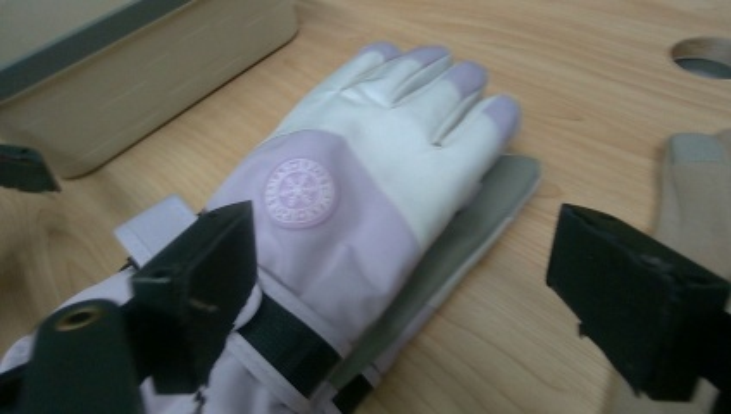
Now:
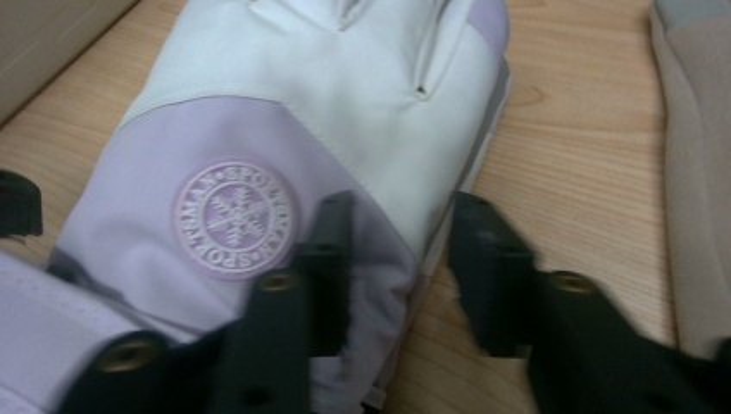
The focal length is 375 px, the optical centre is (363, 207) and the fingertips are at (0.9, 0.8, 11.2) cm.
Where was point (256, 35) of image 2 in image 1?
[340, 105]
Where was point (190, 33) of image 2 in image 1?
[307, 103]
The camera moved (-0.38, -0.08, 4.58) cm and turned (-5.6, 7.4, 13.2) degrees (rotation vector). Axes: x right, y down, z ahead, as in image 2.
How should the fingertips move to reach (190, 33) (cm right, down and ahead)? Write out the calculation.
In image 1: (307, 103)
Lens distortion: small
Corrected for the turn = (307, 103) rotated by (5.6, -7.4, -13.2) degrees = (226, 81)
Disparity in y = 81 - 33 = 48 px
Pixels from centre = 81 - 207 = -126 px
Depth = (focal length · move down - pixels from centre · move ahead) / disparity = (375 · (-0.08) - (-126) · 4.58) / 48 = (-30 - (-577.08)) / 48 = 547.08 / 48 = 11.4 cm
Right of the camera = (x - centre x) · depth / focal length = (190 - 363) · 11.4 / 375 = -5.3 cm
Down from the camera = (y - centre y) · depth / focal length = (33 - 207) · 11.4 / 375 = -5.3 cm
Offset = (right, down, depth) - fingertips = (-5.3, -5.3, 11.4) - (0.9, 0.8, 11.2) = (-6.2, -6.1, 0.2) cm
Between the fingers? no
